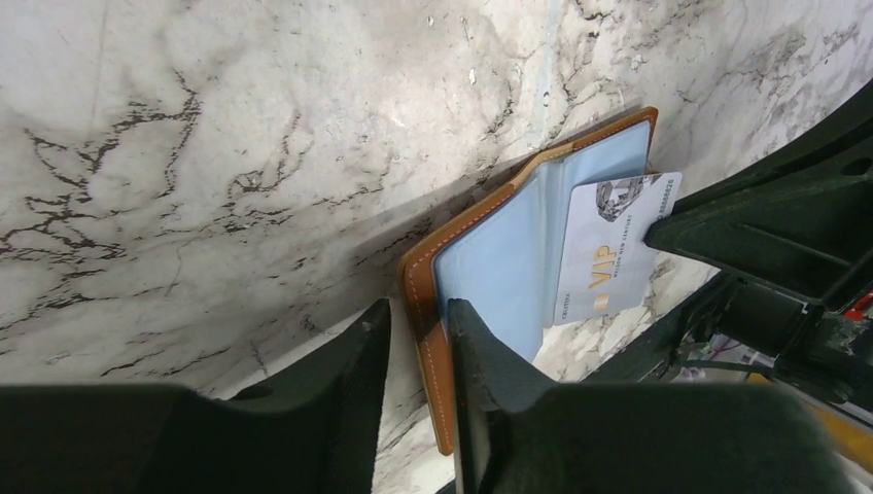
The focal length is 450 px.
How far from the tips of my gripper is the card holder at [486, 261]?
About 3.3 cm
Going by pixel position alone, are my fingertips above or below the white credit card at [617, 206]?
Below
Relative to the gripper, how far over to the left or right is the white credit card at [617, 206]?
Right: 9.0 cm
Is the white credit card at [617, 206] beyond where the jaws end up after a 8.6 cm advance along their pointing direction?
No
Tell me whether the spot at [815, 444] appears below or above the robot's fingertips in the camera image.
Below
